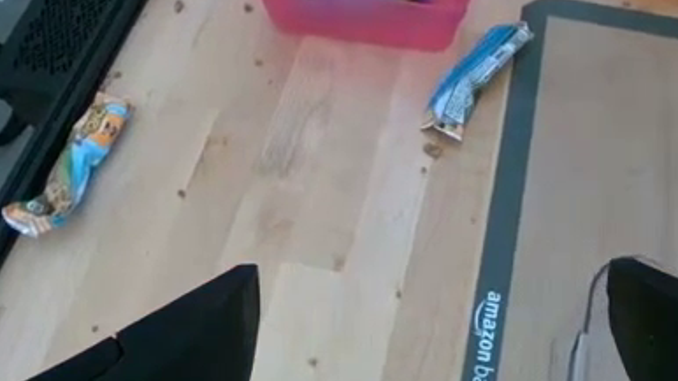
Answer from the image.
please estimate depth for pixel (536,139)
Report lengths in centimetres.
about 46.8 centimetres
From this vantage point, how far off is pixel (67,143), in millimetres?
about 468 millimetres
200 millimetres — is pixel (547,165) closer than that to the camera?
nope
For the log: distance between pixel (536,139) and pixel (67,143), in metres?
about 0.383 metres
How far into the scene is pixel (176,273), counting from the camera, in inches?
about 17.3 inches
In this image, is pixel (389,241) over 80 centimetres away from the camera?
nope
